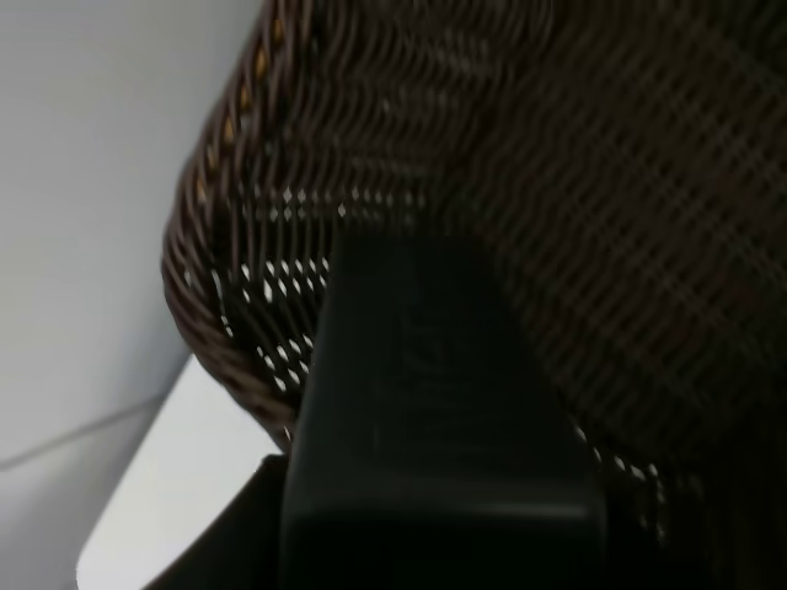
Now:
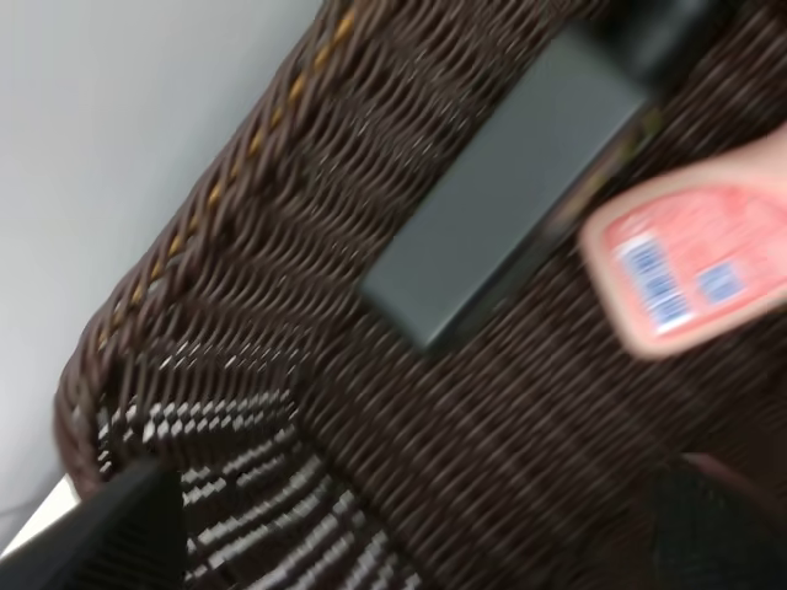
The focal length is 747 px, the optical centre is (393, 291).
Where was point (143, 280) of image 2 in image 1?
[233, 116]
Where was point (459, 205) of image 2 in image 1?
out of view
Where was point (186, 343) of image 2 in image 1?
[288, 192]
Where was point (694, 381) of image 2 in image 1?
out of view
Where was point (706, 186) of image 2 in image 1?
out of view
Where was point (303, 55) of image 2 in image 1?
out of view
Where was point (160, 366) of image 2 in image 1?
[269, 219]
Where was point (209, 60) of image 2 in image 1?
out of view
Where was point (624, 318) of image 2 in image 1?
out of view
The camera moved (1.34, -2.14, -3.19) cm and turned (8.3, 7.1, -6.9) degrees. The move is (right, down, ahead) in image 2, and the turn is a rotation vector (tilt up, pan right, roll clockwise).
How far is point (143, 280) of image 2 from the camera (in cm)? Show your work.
Same point in image 1: (233, 116)
Lens distortion: small
Without the rotation = (233, 116) rotated by (-8.3, -7.1, 6.9) degrees = (155, 200)
Shift in y = 200 − 280 = -80 px
Pixels from centre = 200 − 291 = -91 px
Depth = (focal length × move down − pixels from centre × move ahead) / shift = (747 × (-2.14) − (-91) × (-3.19)) / (-80) = (-1598.58 − 290.29) / (-80) = -1888.87 / (-80) = 23.6 cm
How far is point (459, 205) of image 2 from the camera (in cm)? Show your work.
Same point in image 1: out of view, so can't triangulate
Estimated depth ≈ 22.6 cm
